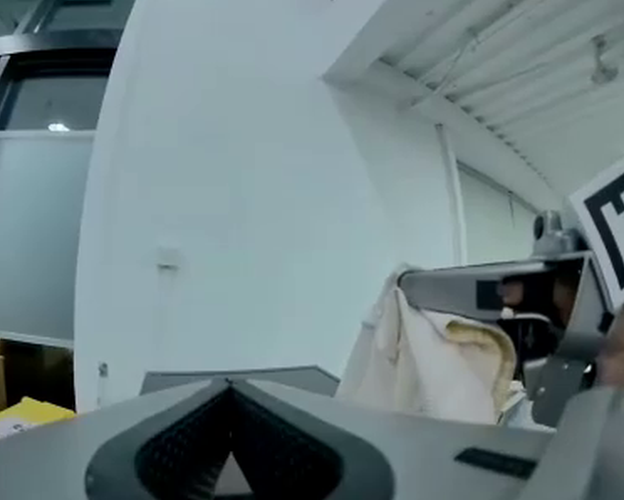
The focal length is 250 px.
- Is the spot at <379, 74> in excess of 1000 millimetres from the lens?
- Yes
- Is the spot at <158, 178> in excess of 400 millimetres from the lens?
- Yes
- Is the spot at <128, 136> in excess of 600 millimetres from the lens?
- Yes
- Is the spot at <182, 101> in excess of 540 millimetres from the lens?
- Yes
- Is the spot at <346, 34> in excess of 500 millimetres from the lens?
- Yes
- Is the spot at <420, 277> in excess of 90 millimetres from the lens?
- Yes
